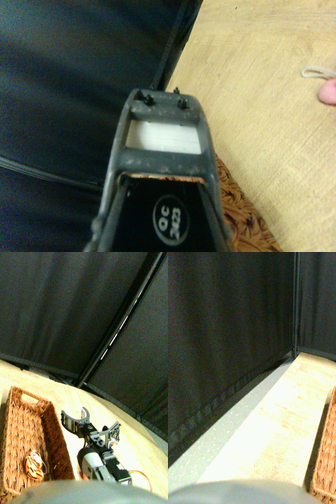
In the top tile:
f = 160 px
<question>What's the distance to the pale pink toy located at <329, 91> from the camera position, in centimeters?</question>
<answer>12.7 cm</answer>
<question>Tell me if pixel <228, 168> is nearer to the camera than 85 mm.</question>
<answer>no</answer>
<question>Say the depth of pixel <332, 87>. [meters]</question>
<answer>0.126 m</answer>
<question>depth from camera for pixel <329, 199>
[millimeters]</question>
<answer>110 mm</answer>
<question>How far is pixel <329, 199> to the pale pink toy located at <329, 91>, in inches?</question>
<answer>3.3 in</answer>
